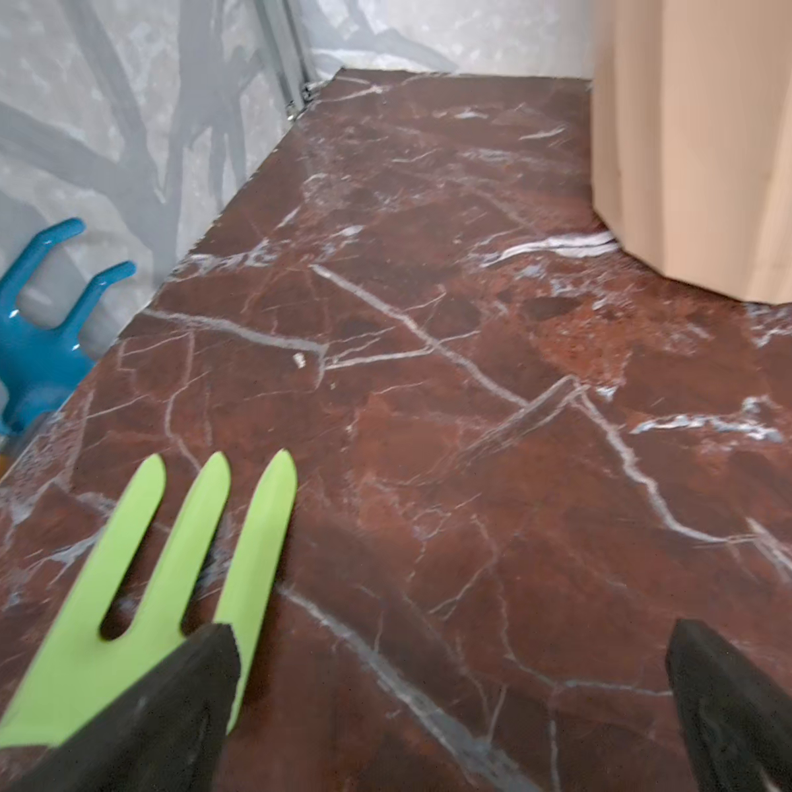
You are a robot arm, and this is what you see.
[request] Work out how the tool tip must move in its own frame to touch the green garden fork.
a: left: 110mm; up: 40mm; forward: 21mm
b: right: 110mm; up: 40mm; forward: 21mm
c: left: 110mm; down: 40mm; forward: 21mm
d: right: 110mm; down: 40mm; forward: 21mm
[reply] c
